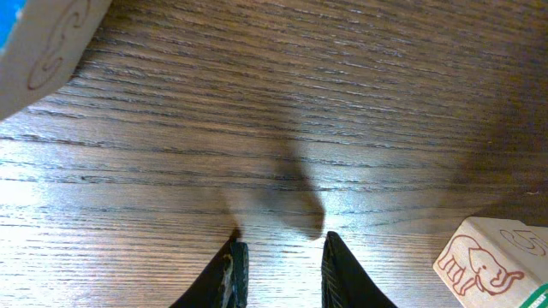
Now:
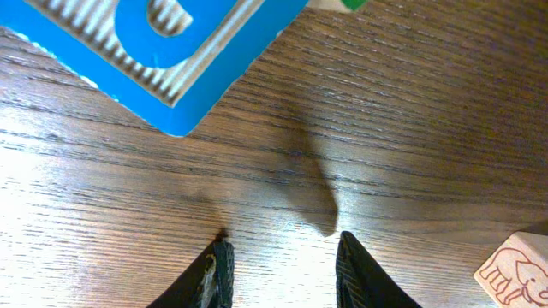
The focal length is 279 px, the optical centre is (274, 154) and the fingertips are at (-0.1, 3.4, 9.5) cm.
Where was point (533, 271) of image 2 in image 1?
[484, 258]
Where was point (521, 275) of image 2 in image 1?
[474, 262]
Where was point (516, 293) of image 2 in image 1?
[470, 282]
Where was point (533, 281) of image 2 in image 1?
[484, 268]
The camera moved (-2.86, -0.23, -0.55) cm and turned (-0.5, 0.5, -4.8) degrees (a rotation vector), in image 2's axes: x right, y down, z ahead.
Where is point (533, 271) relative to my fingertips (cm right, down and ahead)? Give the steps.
In image 1: (484, 258)
Lens distortion: small
With the camera's turn undone = (484, 258) rotated by (0.5, -0.5, 4.8) degrees = (470, 272)
Disparity in x = 470 - 533 = -63 px
Pixels from centre = 470 - 274 = 196 px
Depth = (focal length * move right - pixels from centre * move ahead) / disparity = (279 * (-2.86) - 196 * (-0.55)) / (-63) = (-797.94 - (-107.8)) / (-63) = -690.14 / (-63) = 11.0 cm
Right of the camera = (x - centre x) * depth / focal length = (533 - 274) * 11.0 / 279 = 10.2 cm
Down from the camera = (y - centre y) * depth / focal length = (271 - 154) * 11.0 / 279 = 4.6 cm
From the fingertips = (right, down, depth) - fingertips = (10.2, 4.6, 11.0) - (-0.1, 3.4, 9.5) = (10.3, 1.2, 1.5) cm
Between the fingers? no
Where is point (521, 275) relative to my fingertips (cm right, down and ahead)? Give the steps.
In image 1: (474, 262)
Lens distortion: small
With the camera's turn undone = (474, 262) rotated by (0.5, -0.5, 4.8) degrees = (460, 275)
Disparity in x = 460 - 521 = -61 px
Pixels from centre = 460 - 274 = 186 px
Depth = (focal length * move right - pixels from centre * move ahead) / disparity = (279 * (-2.86) - 186 * (-0.55)) / (-61) = (-797.94 - (-102.3)) / (-61) = -695.64 / (-61) = 11.4 cm
Right of the camera = (x - centre x) * depth / focal length = (521 - 274) * 11.4 / 279 = 10.1 cm
Down from the camera = (y - centre y) * depth / focal length = (275 - 154) * 11.4 / 279 = 4.9 cm
From the fingertips = (right, down, depth) - fingertips = (10.1, 4.9, 11.4) - (-0.1, 3.4, 9.5) = (10.2, 1.5, 1.9) cm
Between the fingers? no
